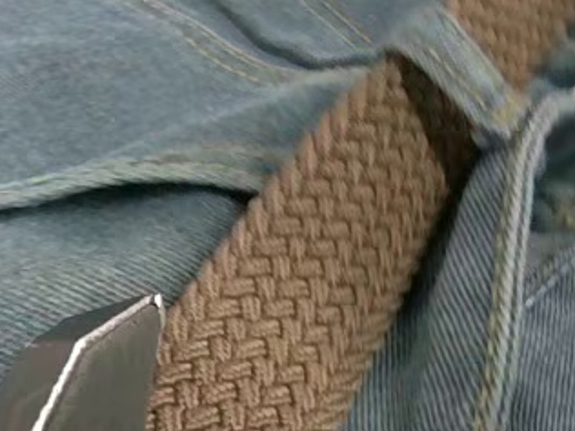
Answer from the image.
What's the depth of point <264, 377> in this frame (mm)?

About 110mm.

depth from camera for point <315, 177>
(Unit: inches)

About 5.1in.

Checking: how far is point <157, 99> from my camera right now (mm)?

About 169mm.

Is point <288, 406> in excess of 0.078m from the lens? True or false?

True.

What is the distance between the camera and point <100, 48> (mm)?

About 178mm.

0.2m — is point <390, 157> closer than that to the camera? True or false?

True.

